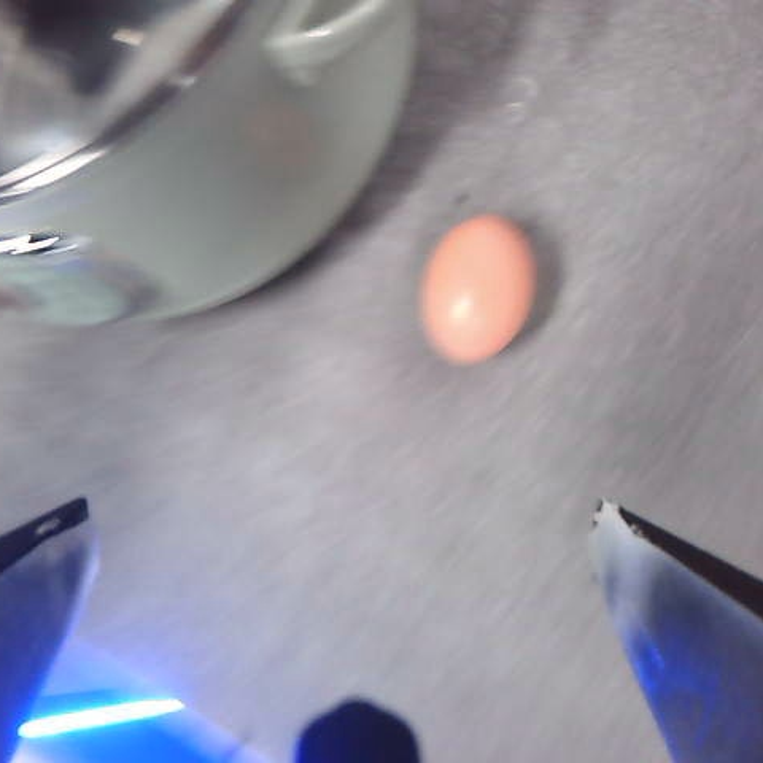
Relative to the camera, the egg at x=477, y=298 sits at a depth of 275 mm.
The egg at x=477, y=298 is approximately 44 mm in width.
